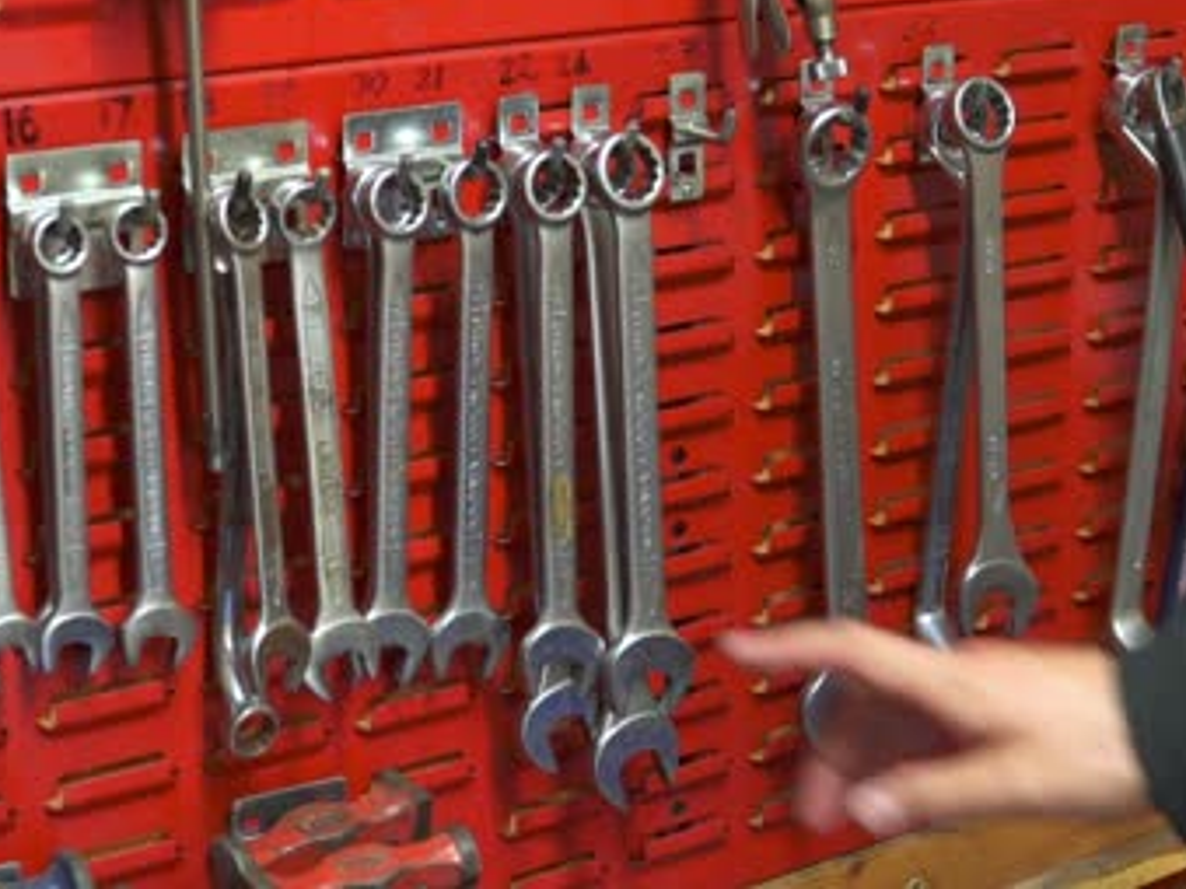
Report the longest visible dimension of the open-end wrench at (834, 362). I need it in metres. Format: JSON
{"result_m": 0.30}
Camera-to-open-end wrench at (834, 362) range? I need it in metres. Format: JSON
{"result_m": 1.79}
